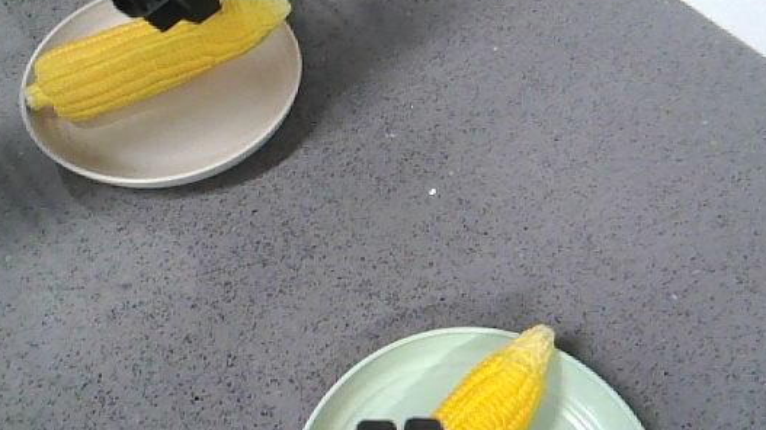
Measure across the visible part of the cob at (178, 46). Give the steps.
Physical span ~ 19.4 cm
Edge pixels: (27, 98), (289, 8)
Span in pixels = sqrt((289 - 27)**2 + (98 - 8)**2) = 277 px
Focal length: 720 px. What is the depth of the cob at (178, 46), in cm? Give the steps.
Distance = focal length * physical span / span in pixels = 720 * 19.4 / 277 = 50.4 cm
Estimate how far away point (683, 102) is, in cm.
53.6
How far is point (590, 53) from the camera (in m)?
0.562
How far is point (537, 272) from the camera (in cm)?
46.4
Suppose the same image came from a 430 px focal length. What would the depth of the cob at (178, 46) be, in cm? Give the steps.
Distance = focal length * physical span / span in pixels = 430 * 19.4 / 277 = 30.1 cm
